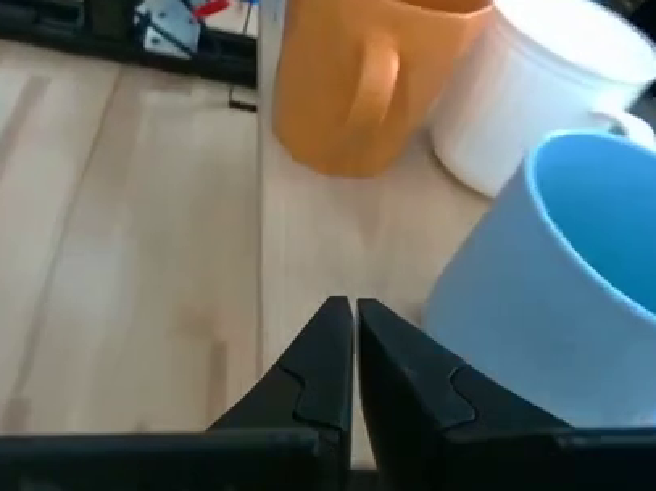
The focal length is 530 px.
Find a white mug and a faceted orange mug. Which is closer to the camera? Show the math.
White mug: at (563, 63), depth ≈ 22.1 cm
Faceted orange mug: at (387, 12), depth ≈ 19.4 cm
Compare the depths: 19.4 < 22.1
Answer: faceted orange mug
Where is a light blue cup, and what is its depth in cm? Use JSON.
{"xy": [619, 297], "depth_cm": 12.9}
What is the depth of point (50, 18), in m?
0.51
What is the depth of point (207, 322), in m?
0.36
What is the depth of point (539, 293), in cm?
14.6
